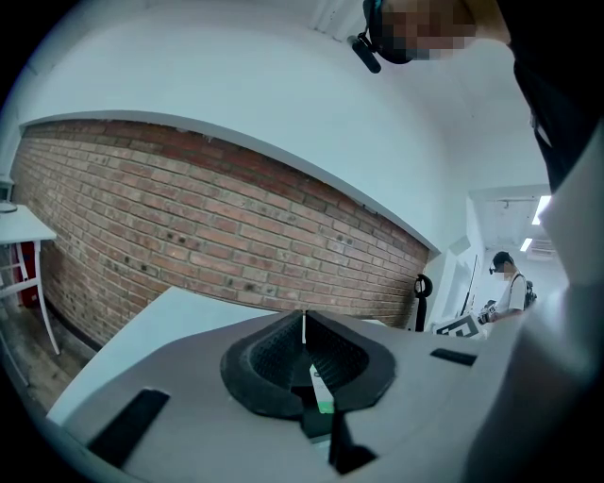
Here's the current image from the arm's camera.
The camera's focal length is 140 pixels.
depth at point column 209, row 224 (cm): 52.6
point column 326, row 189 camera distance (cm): 70.4
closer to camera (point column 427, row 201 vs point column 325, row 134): point column 325, row 134
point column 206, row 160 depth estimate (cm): 49.7
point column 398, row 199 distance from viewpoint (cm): 72.6
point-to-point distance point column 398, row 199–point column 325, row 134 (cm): 55.0
